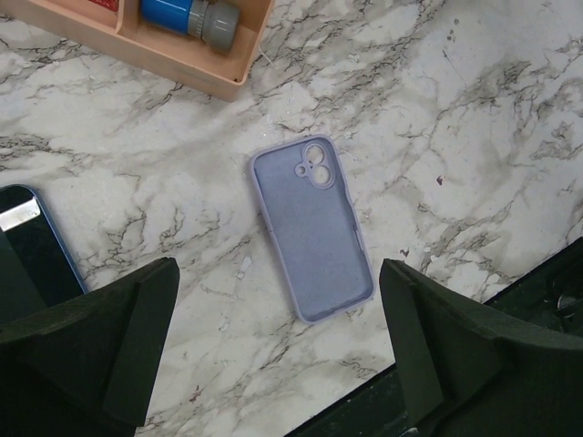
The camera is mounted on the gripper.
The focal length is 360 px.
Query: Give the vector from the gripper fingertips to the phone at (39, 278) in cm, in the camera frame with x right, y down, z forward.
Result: (-16.7, 1.9, 9.1)
